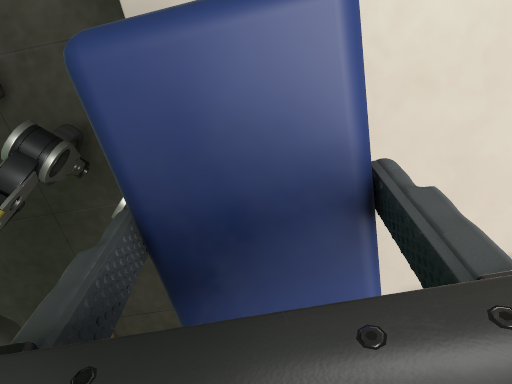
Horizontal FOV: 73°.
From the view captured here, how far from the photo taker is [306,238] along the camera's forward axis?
0.139 m

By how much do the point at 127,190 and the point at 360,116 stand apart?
0.090 m

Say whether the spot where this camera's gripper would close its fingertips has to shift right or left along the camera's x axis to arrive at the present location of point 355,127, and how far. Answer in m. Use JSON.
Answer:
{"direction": "right", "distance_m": 0.035}

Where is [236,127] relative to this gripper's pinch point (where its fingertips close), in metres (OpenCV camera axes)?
(-0.006, -0.028, -0.034)

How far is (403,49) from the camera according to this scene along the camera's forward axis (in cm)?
32.8

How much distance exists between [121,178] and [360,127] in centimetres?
8.9

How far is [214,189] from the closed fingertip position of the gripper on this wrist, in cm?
2.8

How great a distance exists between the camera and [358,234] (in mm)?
138

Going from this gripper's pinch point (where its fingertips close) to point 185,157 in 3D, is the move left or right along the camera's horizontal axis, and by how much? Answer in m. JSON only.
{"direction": "left", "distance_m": 0.025}

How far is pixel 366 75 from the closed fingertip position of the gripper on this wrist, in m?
0.247

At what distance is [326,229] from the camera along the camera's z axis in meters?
0.137

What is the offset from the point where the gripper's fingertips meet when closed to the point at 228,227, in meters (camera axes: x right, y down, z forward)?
(-0.010, 0.009, -0.016)

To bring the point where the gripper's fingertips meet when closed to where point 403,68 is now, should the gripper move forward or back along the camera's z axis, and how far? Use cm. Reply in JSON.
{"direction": "forward", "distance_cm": 18.3}

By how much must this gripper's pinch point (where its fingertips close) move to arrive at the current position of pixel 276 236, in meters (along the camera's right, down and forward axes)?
(0.009, 0.013, -0.014)

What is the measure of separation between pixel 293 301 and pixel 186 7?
0.404 ft

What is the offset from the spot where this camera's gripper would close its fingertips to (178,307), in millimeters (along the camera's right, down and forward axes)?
(-35, 48, 5)

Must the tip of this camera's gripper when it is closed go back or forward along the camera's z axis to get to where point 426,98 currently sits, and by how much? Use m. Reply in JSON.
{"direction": "forward", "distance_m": 0.196}

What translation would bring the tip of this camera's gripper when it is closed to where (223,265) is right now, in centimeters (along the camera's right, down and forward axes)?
(-1.3, 2.6, -0.7)

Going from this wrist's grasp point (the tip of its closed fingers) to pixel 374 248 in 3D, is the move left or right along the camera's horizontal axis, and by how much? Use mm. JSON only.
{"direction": "right", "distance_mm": 51}

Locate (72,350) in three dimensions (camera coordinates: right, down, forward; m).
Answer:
(-0.036, 0.031, 0.067)
